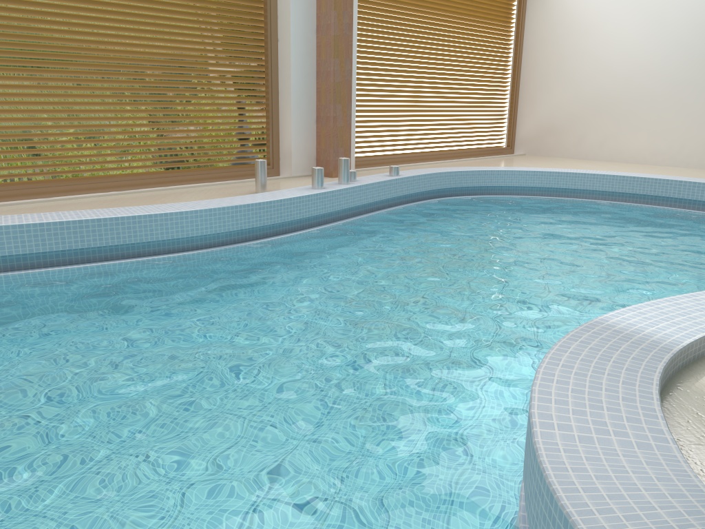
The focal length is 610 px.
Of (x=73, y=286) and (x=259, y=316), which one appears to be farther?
(x=73, y=286)

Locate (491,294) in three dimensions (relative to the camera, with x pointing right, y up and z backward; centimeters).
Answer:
(86, -19, -379)

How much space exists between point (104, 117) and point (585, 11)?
761cm

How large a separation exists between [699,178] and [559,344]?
19.8 ft

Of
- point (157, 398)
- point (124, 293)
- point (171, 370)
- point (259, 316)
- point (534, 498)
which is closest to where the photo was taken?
point (534, 498)

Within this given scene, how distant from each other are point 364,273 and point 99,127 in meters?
3.40

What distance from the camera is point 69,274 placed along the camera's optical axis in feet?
13.3

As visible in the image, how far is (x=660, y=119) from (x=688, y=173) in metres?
1.23

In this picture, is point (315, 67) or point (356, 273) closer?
point (356, 273)

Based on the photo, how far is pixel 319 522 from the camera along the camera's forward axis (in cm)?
172

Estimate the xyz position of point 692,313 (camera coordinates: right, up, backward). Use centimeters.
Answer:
(138, -20, -247)

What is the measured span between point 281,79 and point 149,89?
151cm

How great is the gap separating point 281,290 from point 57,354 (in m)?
1.38

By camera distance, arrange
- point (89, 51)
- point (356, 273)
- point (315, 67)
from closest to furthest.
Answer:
point (356, 273)
point (89, 51)
point (315, 67)

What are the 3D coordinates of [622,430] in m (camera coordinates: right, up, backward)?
(0.70, -0.43, -1.58)

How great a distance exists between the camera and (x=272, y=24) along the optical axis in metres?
6.81

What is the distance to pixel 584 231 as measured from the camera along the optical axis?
5694 mm

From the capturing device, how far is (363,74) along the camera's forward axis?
8.29 meters

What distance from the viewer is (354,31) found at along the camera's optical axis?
7.40m

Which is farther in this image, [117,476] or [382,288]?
[382,288]

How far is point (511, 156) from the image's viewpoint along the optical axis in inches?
411

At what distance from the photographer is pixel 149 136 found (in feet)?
49.6

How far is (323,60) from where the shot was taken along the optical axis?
275 inches
